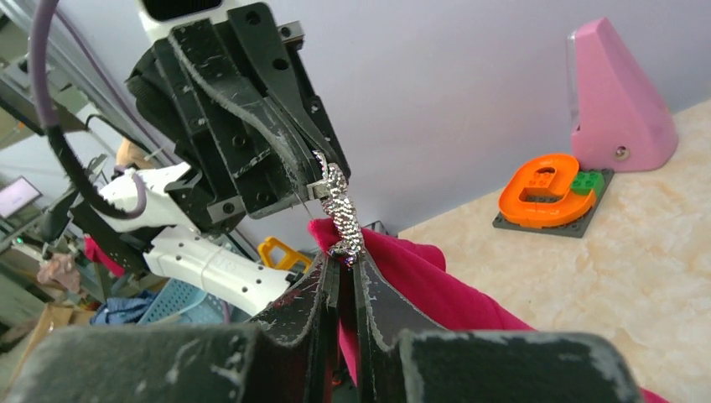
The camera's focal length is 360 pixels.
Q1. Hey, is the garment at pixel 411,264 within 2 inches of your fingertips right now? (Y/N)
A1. Y

